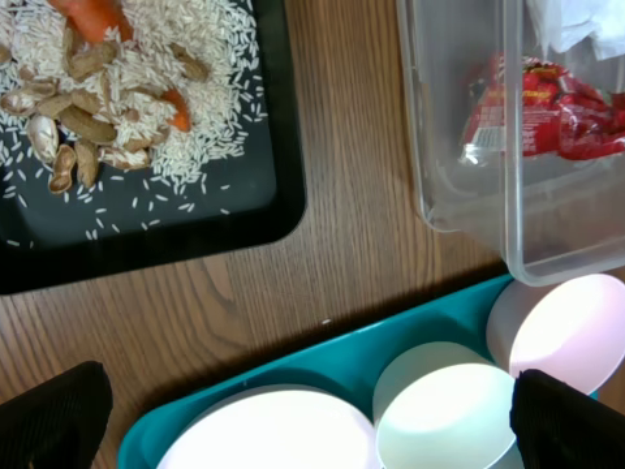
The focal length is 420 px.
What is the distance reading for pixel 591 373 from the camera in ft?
1.173

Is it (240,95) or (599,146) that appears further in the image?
(599,146)

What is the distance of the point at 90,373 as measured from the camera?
88mm

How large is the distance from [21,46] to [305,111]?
155 mm

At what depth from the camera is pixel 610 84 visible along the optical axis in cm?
32.2

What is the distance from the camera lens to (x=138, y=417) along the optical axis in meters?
0.305

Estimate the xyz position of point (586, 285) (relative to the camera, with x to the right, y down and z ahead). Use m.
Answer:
(0.220, 0.041, 0.336)

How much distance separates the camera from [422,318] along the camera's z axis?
0.340 metres

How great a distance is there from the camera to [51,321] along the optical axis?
26.7 cm

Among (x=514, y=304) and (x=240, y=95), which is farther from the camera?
(x=514, y=304)

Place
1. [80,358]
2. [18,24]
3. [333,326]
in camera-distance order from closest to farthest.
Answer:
1. [18,24]
2. [80,358]
3. [333,326]

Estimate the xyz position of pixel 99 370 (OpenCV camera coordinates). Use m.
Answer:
(-0.047, 0.030, 0.093)

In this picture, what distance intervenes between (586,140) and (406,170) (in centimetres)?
13.2

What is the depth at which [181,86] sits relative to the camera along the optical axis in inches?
9.05

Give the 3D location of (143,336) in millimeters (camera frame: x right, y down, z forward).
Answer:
(-115, 70, 287)

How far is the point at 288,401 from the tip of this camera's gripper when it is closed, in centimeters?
23.4

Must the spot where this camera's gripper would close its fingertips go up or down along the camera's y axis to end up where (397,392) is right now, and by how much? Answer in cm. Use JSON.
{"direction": "down", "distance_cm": 7.9}

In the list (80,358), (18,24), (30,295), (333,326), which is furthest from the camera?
(333,326)

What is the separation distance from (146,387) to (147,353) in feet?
0.092

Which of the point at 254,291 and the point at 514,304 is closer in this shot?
the point at 254,291

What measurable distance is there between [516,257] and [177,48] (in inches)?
8.08

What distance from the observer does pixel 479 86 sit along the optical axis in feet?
0.870

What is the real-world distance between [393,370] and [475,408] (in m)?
0.083

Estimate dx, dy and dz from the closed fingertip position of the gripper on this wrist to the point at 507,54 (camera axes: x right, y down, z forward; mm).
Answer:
(85, -112, 86)

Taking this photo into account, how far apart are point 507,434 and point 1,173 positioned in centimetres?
39.4

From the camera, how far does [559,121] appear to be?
30.3cm

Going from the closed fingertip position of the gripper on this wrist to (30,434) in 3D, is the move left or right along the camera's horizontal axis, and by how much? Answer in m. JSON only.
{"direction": "left", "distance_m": 0.046}
